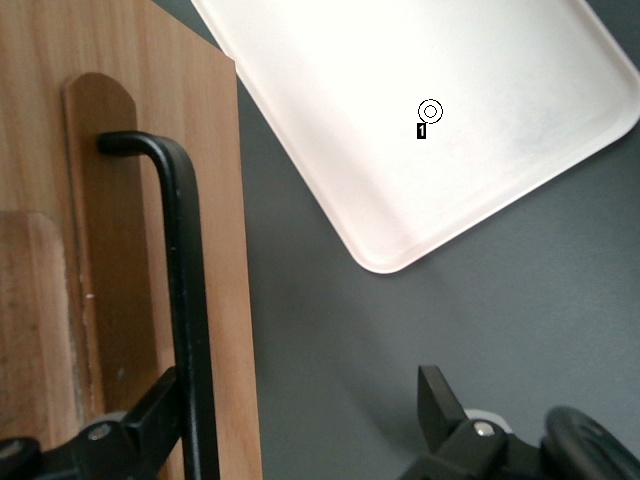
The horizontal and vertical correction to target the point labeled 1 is 10 centimeters to the right and 14 centimeters up.
